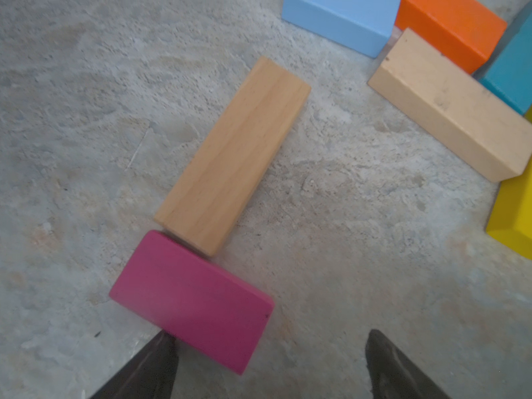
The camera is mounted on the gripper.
the long plain-wood block at pixel x=467, y=118 length estimate: 4 inches.
the pale blue block at pixel x=356, y=22 camera range: 5 inches.
